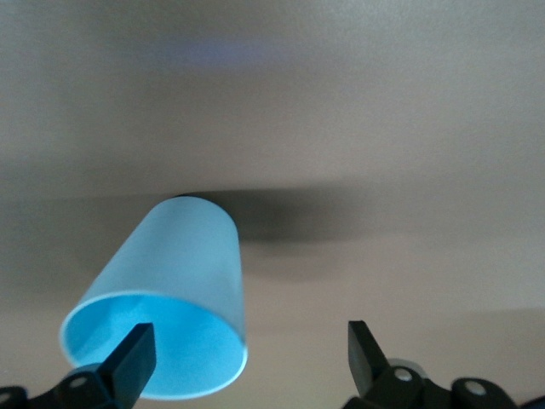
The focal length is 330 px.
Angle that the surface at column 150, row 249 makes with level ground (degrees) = 84
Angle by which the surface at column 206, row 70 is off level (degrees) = 0
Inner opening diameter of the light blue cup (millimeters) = 70
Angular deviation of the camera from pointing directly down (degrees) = 33
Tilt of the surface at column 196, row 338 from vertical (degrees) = 11
